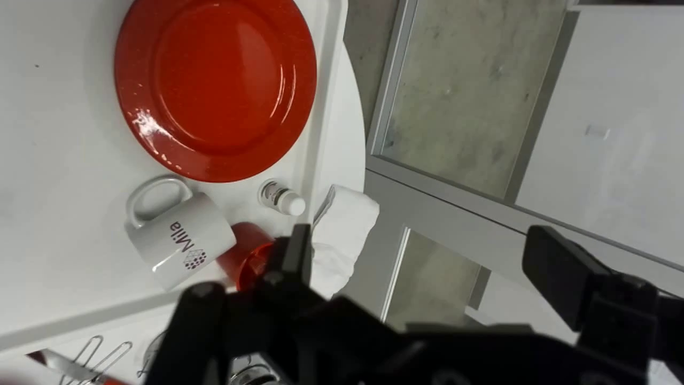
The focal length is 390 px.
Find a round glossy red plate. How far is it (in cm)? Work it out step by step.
Pixel: (215, 58)
Opposite edges: (117, 91), (315, 91)
Apparent size = 315 − 117 = 198 px
Real size ≈ 24.6 cm
Depth = focal length × real size ÷ apparent size = 390 × 24.6 ÷ 198 = 48.5 cm
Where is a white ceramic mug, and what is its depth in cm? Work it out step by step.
Pixel: (181, 239)
Opposite edges: (146, 183), (203, 266)
Apparent size = √((203 − 146)² + (266 − 183)²) = 101 px
Real size ≈ 12.0 cm
Depth = focal length × real size ÷ apparent size = 390 × 12.0 ÷ 101 = 46.3 cm
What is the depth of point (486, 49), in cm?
229.4
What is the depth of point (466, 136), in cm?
246.7
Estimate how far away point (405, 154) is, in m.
2.118
